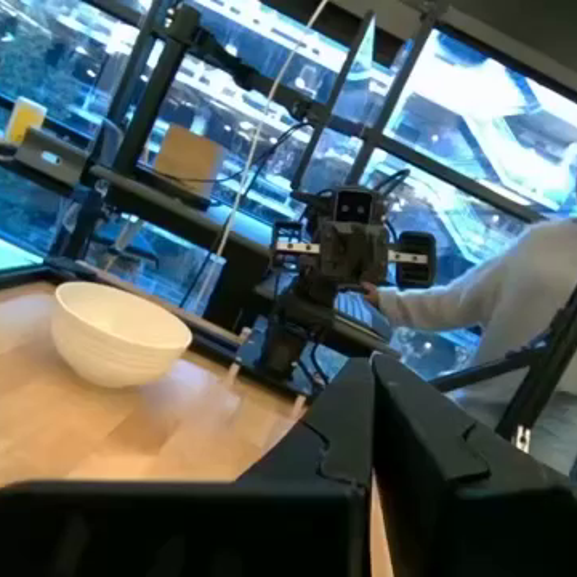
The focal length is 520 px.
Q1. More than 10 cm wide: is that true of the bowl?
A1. yes

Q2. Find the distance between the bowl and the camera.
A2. About 51.7 cm.

